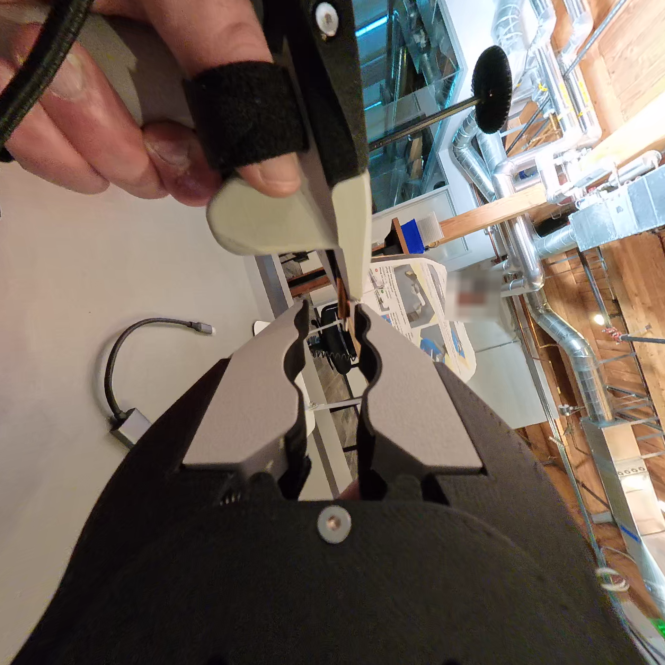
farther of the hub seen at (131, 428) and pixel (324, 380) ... pixel (324, 380)
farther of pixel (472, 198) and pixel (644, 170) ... pixel (472, 198)
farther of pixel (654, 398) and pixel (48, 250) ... pixel (654, 398)
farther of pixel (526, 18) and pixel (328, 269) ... pixel (526, 18)
